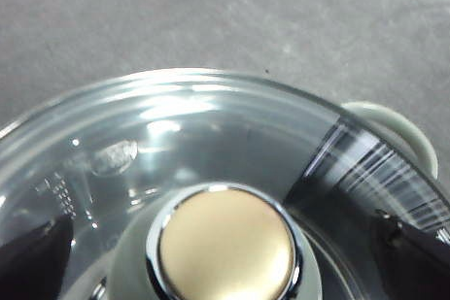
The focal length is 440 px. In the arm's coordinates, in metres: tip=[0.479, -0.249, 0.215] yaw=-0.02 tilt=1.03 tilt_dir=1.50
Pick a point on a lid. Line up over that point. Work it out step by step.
Lid: at (106, 150)
Going straight down, the gripper lands at: (221, 233)
Error right in the image ≈ -0.055 m
Error up in the image ≈ 0.076 m
Image right, in the arm's axes = (cos(yaw), sin(yaw)) = (cos(-0.02), sin(-0.02)) = (1.000, -0.020)
Image up, in the arm's axes = (-sin(yaw), cos(yaw)) = (0.020, 1.000)
Move = error right × image right + error up × image up = -0.055 × (1.000, -0.020) + 0.076 × (0.020, 1.000) = (-0.053, 0.077) m
New position = tip + move = (0.479, -0.249) + (-0.053, 0.077) = (0.426, -0.172) m
Length of the move = √((-0.053)² + 0.077²) = 0.093 m
Lined up before moving (within 0.02 m)? 0.093 ≥ 0.02, so no
